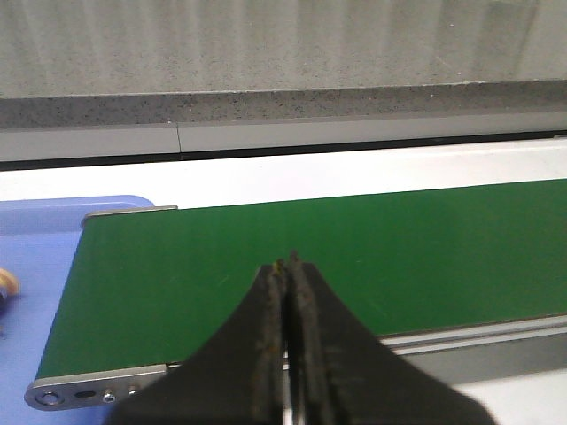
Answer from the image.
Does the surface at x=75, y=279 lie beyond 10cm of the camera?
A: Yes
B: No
A: Yes

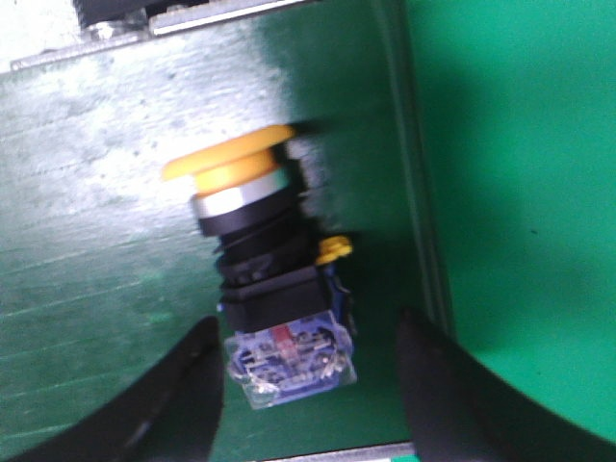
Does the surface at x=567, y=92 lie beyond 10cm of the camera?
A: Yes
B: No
A: Yes

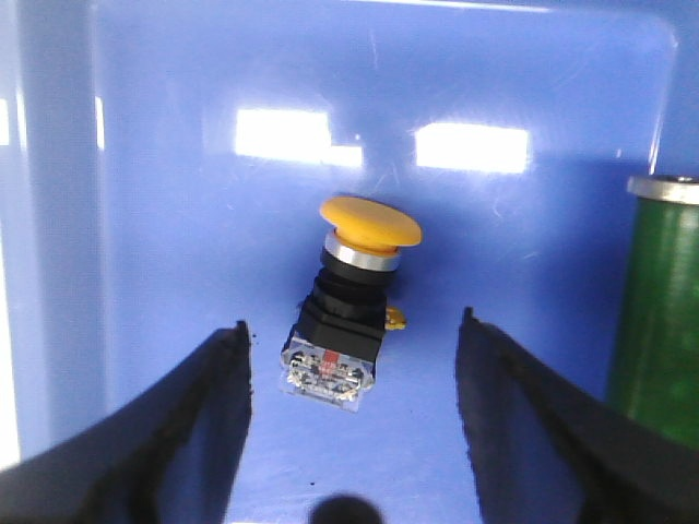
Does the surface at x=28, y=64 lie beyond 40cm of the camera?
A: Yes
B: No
B: No

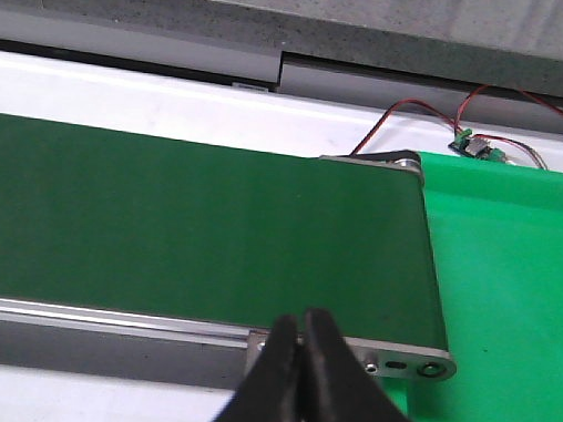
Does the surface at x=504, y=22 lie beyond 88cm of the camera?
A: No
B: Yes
A: No

